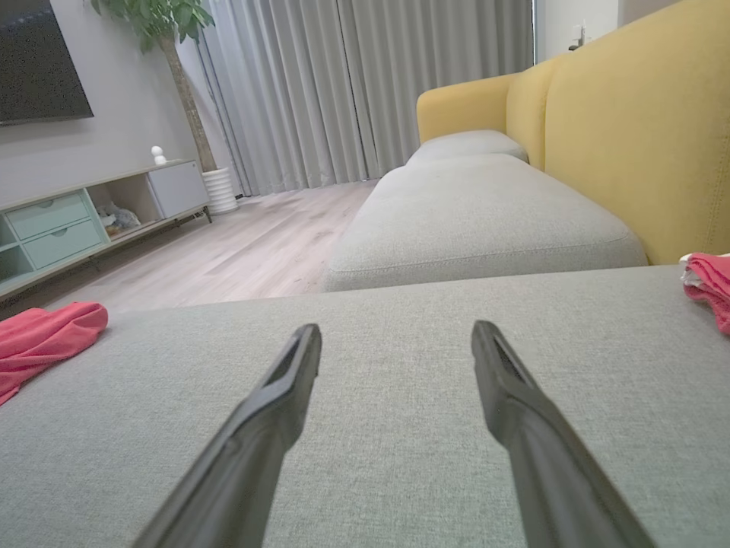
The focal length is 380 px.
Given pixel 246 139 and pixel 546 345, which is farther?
pixel 246 139

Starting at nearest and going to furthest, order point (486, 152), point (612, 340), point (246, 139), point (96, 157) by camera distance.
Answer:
point (612, 340) → point (486, 152) → point (96, 157) → point (246, 139)

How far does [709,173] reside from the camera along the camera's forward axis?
46.4 cm

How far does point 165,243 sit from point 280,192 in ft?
5.03

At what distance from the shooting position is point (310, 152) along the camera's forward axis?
380.1 centimetres

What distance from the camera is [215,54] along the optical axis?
144.18 inches

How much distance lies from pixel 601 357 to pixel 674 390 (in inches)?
1.90

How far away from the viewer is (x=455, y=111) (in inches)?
104.07

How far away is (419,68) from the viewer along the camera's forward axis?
3.33m

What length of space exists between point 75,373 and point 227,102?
3958 mm

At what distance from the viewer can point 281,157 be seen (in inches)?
152.80

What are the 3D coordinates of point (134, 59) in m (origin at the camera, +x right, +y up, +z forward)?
(-1.718, 1.594, 2.983)

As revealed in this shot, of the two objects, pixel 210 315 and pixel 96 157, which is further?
pixel 96 157

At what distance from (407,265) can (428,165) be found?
84.2 cm

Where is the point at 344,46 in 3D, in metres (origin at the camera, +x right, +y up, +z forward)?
(-0.175, 1.957, 3.398)

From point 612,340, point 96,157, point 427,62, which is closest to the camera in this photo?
point 612,340

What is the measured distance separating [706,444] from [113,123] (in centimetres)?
342.1

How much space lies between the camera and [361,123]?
3601 millimetres

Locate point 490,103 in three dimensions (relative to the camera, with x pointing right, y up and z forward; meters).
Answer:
(0.839, 1.129, 2.525)

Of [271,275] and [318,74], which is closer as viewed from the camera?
[271,275]

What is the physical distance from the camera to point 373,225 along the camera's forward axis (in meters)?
0.79

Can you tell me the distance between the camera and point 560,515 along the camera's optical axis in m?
0.06

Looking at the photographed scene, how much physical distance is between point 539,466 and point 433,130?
2936mm
